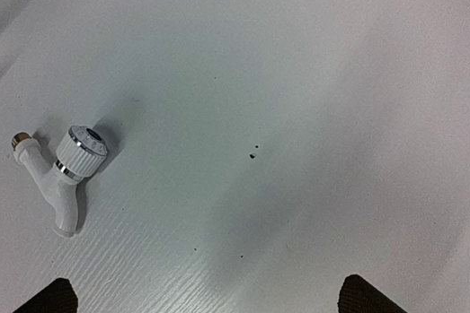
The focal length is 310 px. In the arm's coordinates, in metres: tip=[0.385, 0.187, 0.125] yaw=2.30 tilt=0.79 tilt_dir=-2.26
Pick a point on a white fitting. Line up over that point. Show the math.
White fitting: pixel (57, 187)
Where the gripper would land: (238, 264)
Error right in the image ~ -0.143 m
Error up in the image ~ 0.056 m
Image right, in the arm's axes = (cos(yaw), sin(yaw)) = (cos(2.30), sin(2.30)) = (-0.666, 0.746)
Image up, in the arm's axes = (-sin(yaw), cos(yaw)) = (-0.746, -0.666)
Move = error right * image right + error up * image up = -0.143 * (-0.666, 0.746) + 0.056 * (-0.746, -0.666) = (0.053, -0.144) m
New position = tip + move = (0.385, 0.187) + (0.053, -0.144) = (0.438, 0.043) m
Length of the move = sqrt(0.053**2 + (-0.144)**2) = 0.153 m
Lined up to begin with (within 0.02 m)? 0.153 >= 0.02, so no
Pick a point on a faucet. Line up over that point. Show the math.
Faucet: pixel (82, 150)
Where the gripper would land: (238, 264)
Error right in the image ~ -0.113 m
Error up in the image ~ 0.084 m
Image right, in the arm's axes = (cos(yaw), sin(yaw)) = (cos(2.30), sin(2.30)) = (-0.666, 0.746)
Image up, in the arm's axes = (-sin(yaw), cos(yaw)) = (-0.746, -0.666)
Move = error right * image right + error up * image up = -0.113 * (-0.666, 0.746) + 0.084 * (-0.746, -0.666) = (0.013, -0.140) m
New position = tip + move = (0.385, 0.187) + (0.013, -0.140) = (0.398, 0.047) m
Length of the move = sqrt(0.013**2 + (-0.140)**2) = 0.141 m
Lined up to begin with (within 0.02 m)? 0.141 >= 0.02, so no
